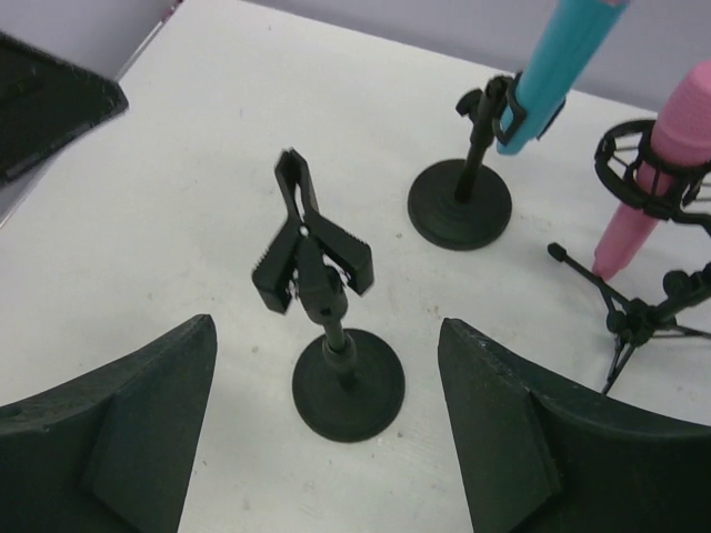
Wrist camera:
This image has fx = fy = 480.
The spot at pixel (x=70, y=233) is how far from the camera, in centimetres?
56.4 centimetres, roughly.

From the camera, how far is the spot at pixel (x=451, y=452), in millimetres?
It's about 450 millimetres away.

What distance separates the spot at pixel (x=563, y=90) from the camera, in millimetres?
The spot at pixel (x=563, y=90) sits about 314 millimetres away.

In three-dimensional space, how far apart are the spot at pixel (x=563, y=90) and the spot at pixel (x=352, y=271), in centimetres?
That's roughly 20.9 centimetres.

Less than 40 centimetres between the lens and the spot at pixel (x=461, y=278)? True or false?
False.

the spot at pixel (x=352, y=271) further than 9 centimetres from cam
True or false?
True.

